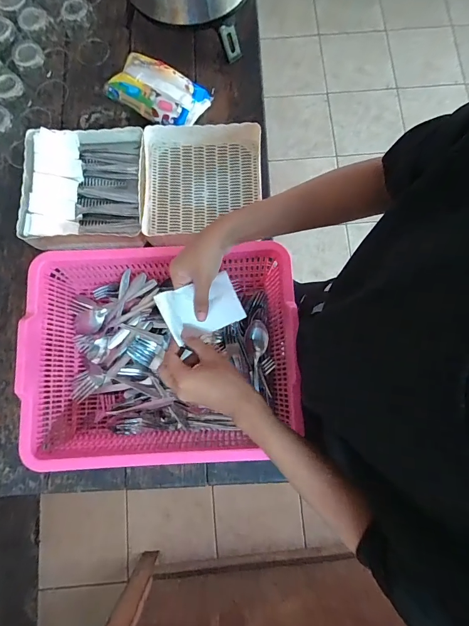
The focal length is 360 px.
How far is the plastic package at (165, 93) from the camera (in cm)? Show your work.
Opposite edges: (120, 71), (201, 116)
Actual span ≈ 17.9 cm
Apparent span = √((201 - 120)² + (116 - 71)²) = 93 px
Depth = focal length · actual span / apparent span = 360 · 17.9 / 93 = 69.3 cm
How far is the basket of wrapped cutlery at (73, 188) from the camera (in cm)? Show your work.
Opposite edges: (20, 189), (139, 189)
Actual span ≈ 21.7 cm
Apparent span = 139 - 20 = 119 px
Depth = focal length · actual span / apparent span = 360 · 21.7 / 119 = 65.6 cm
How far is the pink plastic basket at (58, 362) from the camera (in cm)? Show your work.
Opposite edges: (16, 356), (296, 356)
Actual span ≈ 44.3 cm
Apparent span = 296 - 16 = 280 px
Depth = focal length · actual span / apparent span = 360 · 44.3 / 280 = 57.0 cm
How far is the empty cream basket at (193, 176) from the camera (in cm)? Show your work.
Opposite edges: (181, 126), (181, 243)
Actual span ≈ 22.0 cm
Apparent span = 243 - 126 = 117 px
Depth = focal length · actual span / apparent span = 360 · 22.0 / 117 = 67.7 cm
